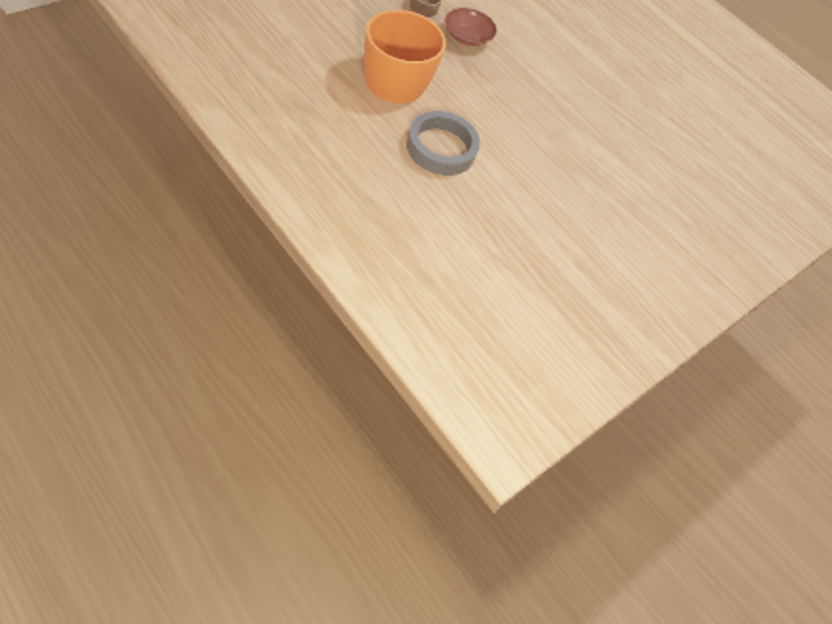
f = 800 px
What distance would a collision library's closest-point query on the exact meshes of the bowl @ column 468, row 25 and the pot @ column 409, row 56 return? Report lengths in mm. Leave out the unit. 78
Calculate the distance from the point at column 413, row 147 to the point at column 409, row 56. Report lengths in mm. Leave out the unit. 187
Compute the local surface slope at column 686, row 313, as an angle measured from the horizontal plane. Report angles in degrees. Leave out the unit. 0
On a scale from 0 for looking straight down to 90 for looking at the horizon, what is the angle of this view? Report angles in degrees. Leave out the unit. 35
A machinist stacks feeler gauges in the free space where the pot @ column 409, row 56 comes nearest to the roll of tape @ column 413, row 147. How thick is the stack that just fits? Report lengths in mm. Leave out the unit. 40
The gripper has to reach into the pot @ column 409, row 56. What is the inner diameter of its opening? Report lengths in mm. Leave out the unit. 104
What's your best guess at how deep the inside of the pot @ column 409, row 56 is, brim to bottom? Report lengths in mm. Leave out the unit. 82
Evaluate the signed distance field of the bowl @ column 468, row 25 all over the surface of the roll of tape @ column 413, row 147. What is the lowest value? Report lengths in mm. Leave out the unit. 164
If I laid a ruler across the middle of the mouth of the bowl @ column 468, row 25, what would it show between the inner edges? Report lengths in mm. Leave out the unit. 81
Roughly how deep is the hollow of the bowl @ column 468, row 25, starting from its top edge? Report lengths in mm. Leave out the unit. 21
